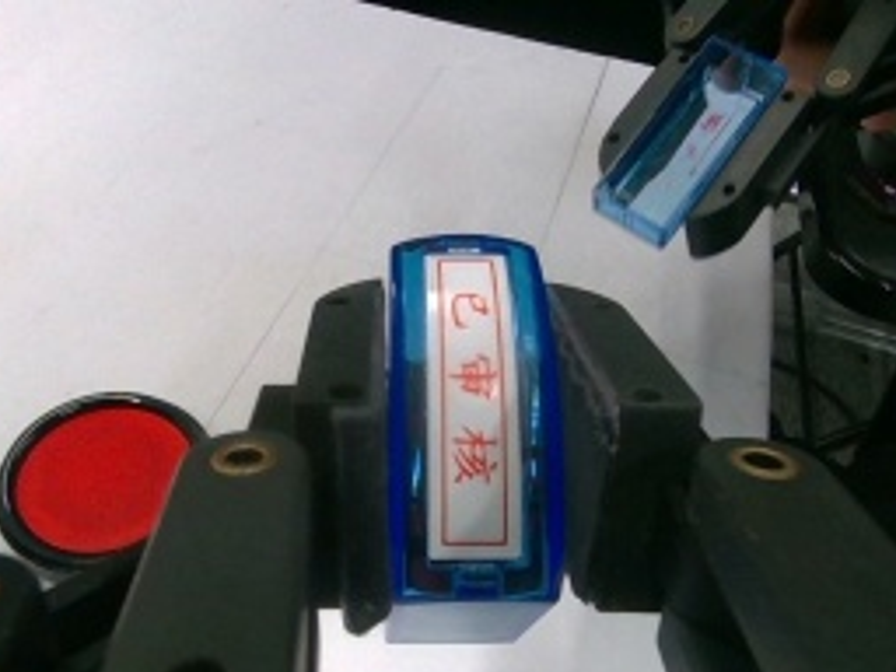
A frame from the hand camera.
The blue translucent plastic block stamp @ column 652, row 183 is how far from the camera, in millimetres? 193 millimetres.
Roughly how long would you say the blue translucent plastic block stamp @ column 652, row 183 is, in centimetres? 5.1 centimetres.
